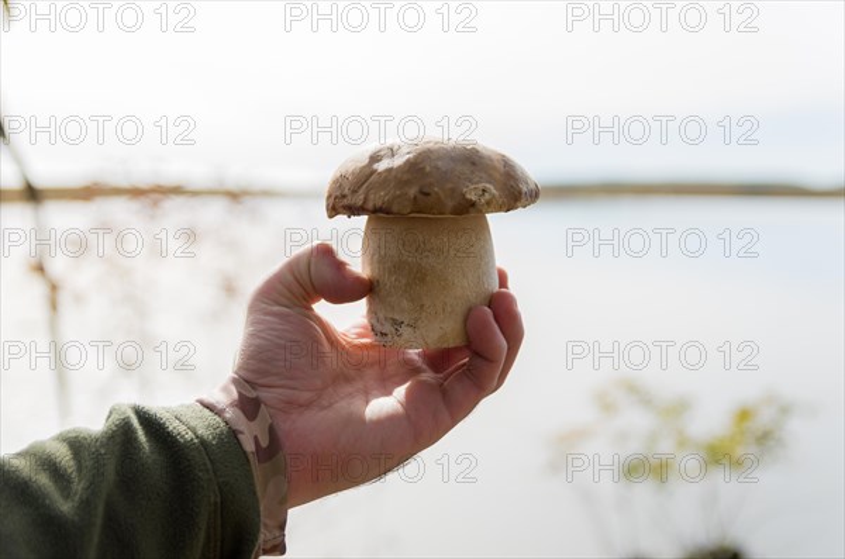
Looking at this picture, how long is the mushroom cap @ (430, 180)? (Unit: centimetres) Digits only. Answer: 8.8
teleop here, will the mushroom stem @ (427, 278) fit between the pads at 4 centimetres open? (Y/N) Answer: N
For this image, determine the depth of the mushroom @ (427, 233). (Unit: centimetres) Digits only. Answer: 53.9
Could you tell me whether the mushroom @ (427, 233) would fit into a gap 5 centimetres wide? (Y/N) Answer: N
